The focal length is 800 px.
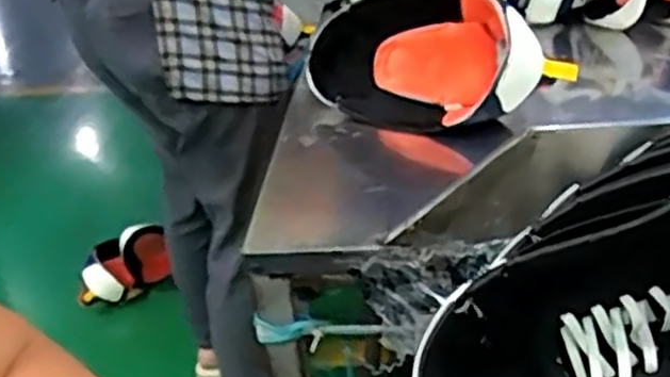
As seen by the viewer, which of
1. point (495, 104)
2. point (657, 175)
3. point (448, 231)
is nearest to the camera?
point (657, 175)

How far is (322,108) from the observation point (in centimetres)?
81.4

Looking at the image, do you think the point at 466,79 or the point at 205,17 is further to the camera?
the point at 205,17

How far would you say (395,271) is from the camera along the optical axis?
0.583m

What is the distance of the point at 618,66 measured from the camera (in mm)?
1037

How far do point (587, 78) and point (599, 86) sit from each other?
20 millimetres

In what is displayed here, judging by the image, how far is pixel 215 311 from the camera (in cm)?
133.8

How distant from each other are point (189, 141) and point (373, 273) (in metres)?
0.682

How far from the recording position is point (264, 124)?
45.98 inches

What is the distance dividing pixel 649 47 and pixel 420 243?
621mm

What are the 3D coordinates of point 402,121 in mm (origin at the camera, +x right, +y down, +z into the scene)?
(63, -62, 752)

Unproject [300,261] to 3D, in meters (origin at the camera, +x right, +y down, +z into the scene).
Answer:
(-0.024, 0.054, 0.602)

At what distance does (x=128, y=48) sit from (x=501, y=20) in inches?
22.20

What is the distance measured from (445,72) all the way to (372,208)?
16.4cm

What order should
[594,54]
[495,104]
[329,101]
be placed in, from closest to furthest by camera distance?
[495,104] → [329,101] → [594,54]

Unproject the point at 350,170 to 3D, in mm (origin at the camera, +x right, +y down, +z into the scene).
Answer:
(17, -18, 848)

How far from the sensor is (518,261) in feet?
1.276

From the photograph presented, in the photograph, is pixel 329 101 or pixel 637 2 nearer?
pixel 329 101

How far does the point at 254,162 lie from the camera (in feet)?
3.811

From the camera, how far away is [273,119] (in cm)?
116.6

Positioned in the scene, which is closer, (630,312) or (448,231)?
(630,312)

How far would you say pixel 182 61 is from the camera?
3.683 ft

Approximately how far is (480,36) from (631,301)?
0.416m
